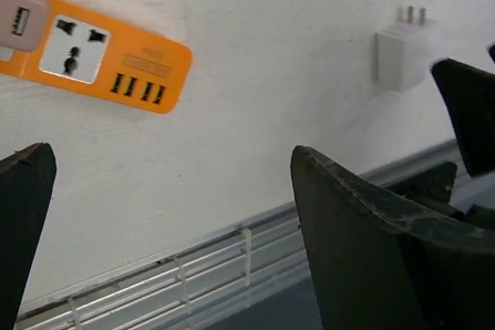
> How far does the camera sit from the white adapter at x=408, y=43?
The camera is 39.6 centimetres from the white adapter at x=408, y=43.
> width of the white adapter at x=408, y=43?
Approximately 5.3 centimetres.
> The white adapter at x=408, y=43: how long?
8.1 centimetres end to end.
